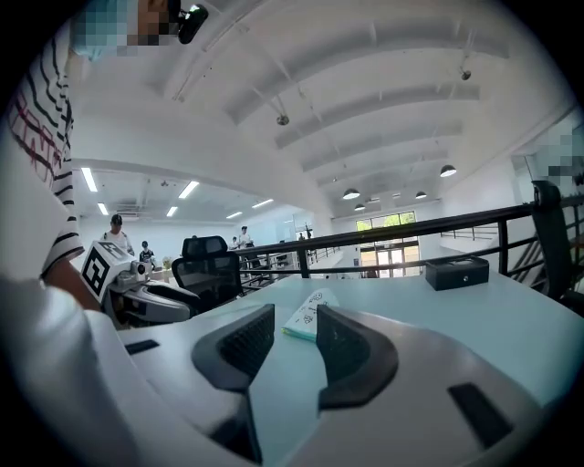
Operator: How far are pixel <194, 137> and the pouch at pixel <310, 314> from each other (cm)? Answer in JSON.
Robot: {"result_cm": 292}
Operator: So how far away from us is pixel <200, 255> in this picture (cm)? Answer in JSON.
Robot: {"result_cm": 95}
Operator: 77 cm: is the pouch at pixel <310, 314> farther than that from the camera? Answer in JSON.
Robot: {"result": false}
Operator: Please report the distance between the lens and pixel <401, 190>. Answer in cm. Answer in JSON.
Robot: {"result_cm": 492}
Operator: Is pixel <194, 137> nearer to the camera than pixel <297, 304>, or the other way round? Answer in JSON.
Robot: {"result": "pixel <297, 304>"}
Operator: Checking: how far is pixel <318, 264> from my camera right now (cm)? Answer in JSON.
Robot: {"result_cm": 509}
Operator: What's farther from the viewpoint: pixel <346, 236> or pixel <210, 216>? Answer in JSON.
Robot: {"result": "pixel <210, 216>"}
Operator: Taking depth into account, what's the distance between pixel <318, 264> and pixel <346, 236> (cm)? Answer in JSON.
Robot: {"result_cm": 442}
